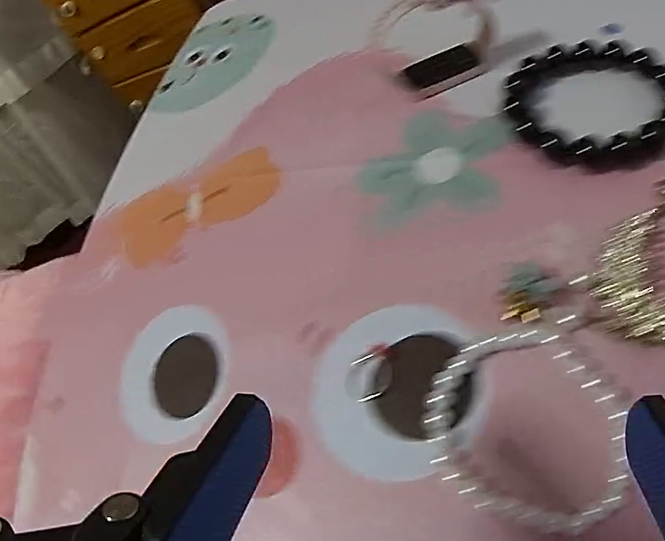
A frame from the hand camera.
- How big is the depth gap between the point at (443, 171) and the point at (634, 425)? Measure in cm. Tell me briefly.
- 13.4 centimetres.
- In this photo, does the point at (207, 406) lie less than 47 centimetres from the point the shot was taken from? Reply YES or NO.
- YES.
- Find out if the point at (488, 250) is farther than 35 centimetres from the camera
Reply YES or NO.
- NO.
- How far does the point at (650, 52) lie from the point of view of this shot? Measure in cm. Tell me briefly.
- Approximately 20.7 centimetres.
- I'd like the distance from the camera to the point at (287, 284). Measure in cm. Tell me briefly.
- Depth: 23.6 centimetres.
